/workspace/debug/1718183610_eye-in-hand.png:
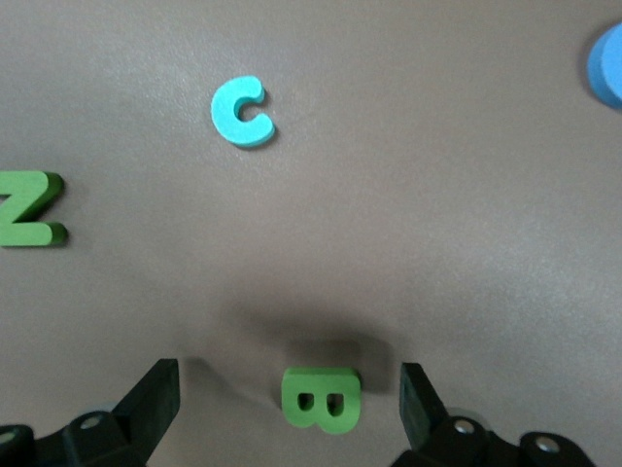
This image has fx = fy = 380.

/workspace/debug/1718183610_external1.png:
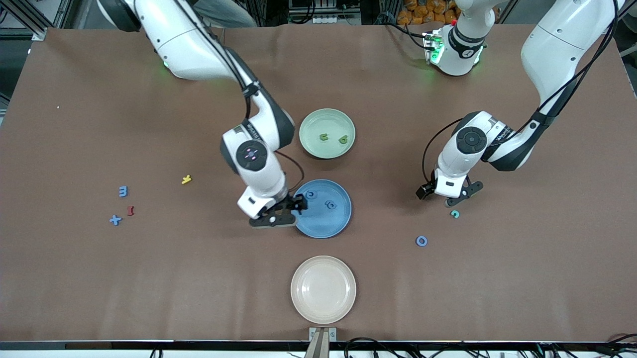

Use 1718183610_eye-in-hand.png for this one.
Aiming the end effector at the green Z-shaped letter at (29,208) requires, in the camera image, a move up.
